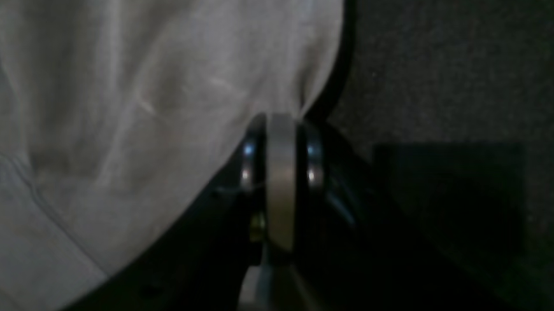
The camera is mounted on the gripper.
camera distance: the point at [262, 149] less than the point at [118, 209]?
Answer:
yes
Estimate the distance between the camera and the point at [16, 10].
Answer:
roughly 136 millimeters
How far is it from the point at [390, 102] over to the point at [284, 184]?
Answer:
roughly 47 millimeters
